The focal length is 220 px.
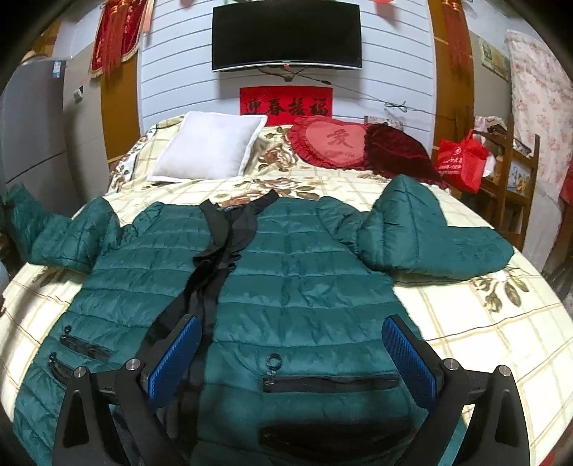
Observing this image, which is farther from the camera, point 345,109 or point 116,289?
point 345,109

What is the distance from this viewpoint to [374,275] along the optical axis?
0.841ft

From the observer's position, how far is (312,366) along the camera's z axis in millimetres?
157

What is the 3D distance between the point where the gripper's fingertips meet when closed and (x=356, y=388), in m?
0.082

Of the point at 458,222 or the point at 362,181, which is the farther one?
the point at 362,181

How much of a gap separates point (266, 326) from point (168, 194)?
599 mm

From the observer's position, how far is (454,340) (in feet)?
0.607

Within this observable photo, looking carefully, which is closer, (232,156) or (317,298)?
(317,298)

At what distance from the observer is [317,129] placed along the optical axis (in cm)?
95.8

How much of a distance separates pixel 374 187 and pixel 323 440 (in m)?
0.659

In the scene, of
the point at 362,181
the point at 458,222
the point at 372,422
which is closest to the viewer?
the point at 372,422

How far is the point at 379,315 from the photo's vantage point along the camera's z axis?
20.2 centimetres

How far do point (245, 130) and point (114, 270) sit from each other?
0.749 meters

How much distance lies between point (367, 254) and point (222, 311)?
0.614 ft

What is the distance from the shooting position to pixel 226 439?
0.106 m

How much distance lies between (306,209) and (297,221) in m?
0.044

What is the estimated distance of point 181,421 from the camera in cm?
10.8

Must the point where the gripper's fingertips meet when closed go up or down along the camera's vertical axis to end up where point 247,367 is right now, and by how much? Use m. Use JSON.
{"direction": "down", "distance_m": 0.052}

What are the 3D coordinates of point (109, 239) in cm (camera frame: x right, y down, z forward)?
(-31.9, -2.7, 29.9)

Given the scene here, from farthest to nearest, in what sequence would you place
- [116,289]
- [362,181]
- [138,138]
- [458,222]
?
[138,138]
[362,181]
[458,222]
[116,289]

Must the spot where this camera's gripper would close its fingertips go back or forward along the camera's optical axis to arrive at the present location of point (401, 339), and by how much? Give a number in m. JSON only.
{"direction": "back", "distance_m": 0.045}

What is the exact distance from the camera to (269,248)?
30.5cm

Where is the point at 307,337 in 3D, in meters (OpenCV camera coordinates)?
(0.016, 0.072, 0.183)

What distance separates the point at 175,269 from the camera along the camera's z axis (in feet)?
0.853

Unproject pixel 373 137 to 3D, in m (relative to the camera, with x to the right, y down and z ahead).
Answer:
(0.432, -0.600, 0.956)

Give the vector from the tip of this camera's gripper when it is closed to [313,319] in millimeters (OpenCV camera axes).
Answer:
(22, 25, 72)

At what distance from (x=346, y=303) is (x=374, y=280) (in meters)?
0.055
